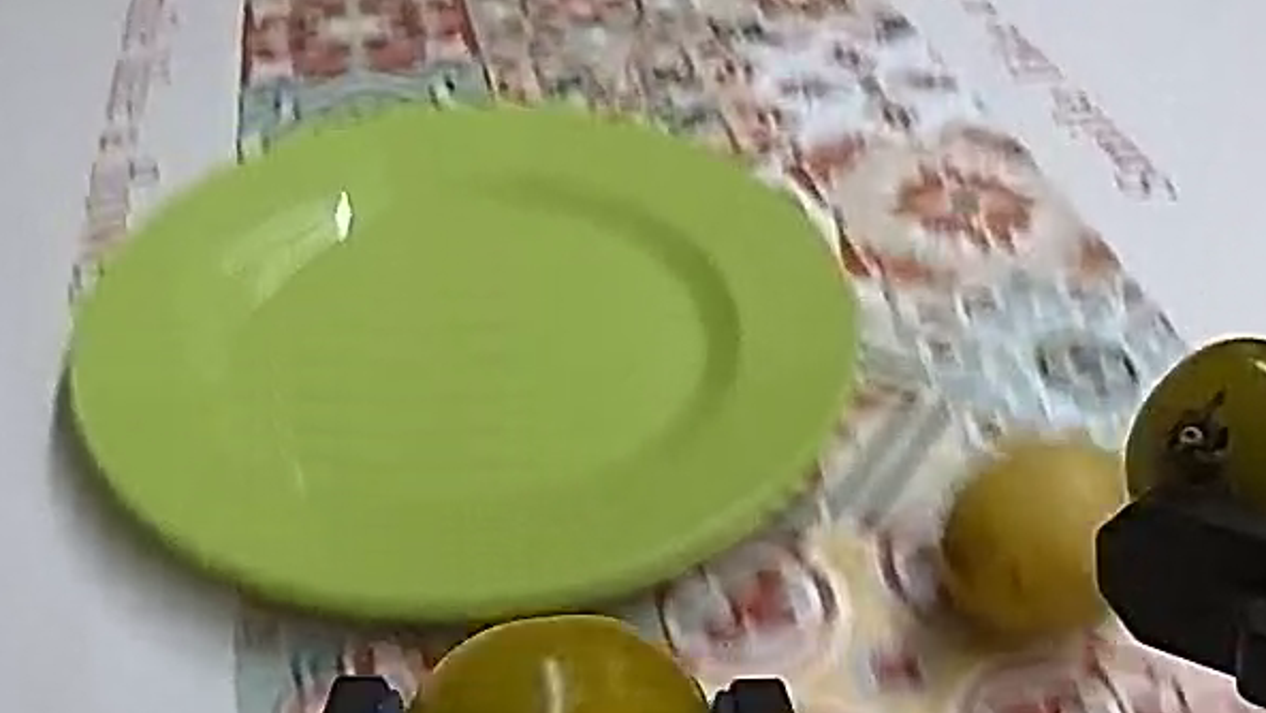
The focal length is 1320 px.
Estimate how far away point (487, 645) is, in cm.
11.6
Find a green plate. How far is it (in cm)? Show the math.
Position in the image: (421, 363)
Edges: (71, 356), (850, 371)
Size in the image = sqrt((850 - 71)**2 + (371 - 356)**2) = 779 px
Physical size ~ 21.1 cm
Distance from the camera = focal length * physical size / size in the image = 1320 * 21.1 / 779 = 35.8 cm
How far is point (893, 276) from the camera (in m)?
0.405
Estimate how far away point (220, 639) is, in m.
0.297
